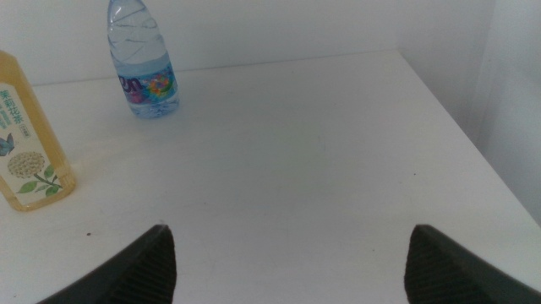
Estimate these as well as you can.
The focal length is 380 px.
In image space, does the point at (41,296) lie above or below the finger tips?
below
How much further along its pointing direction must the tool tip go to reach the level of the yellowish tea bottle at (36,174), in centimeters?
around 22.2 centimeters
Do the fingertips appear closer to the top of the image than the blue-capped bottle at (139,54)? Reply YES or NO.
NO
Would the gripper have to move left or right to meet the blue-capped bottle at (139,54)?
left
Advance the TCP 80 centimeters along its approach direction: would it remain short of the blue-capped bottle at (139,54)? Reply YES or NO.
NO
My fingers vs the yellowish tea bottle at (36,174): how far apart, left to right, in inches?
left by 8.7 inches
